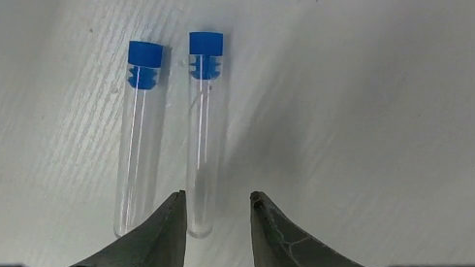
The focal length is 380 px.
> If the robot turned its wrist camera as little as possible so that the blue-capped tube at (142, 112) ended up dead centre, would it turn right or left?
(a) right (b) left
(b)
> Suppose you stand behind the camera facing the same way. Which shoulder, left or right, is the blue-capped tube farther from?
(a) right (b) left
(a)
